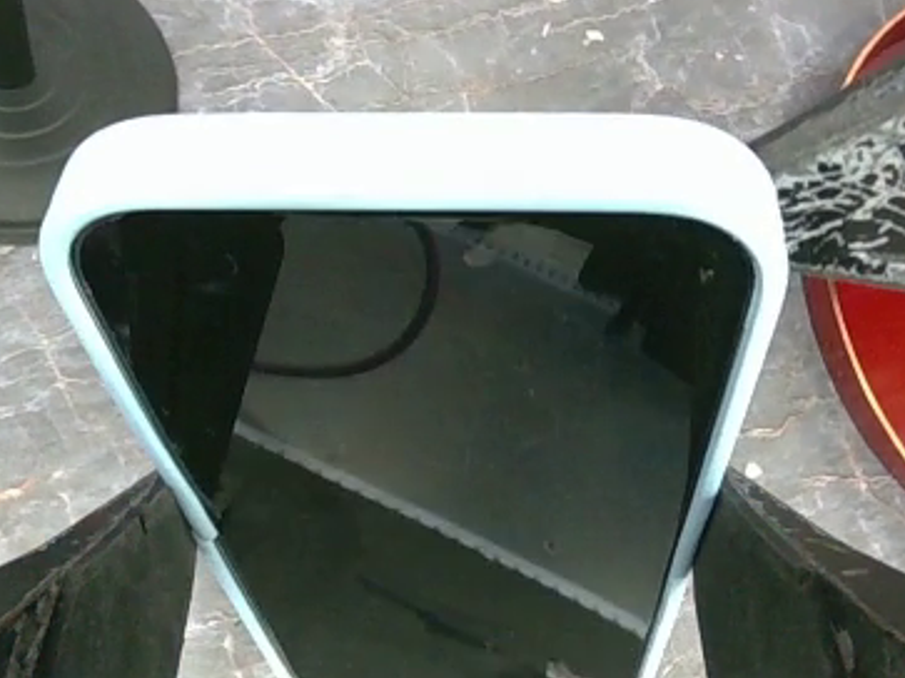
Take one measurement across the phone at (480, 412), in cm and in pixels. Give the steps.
Physical size ≈ 7.2 cm
Opposite edges: (121, 408), (741, 416)
Size in the image = √((741 − 121)² + (416 − 408)²) = 620 px
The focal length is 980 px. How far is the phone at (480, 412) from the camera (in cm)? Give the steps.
Distance from the camera = focal length × physical size / size in the image = 980 × 7.2 / 620 = 11.4 cm
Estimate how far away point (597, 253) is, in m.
0.09
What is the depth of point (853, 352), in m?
0.41
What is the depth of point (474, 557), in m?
0.14
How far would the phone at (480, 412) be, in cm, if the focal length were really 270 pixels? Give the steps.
Distance from the camera = focal length × physical size / size in the image = 270 × 7.2 / 620 = 3.1 cm
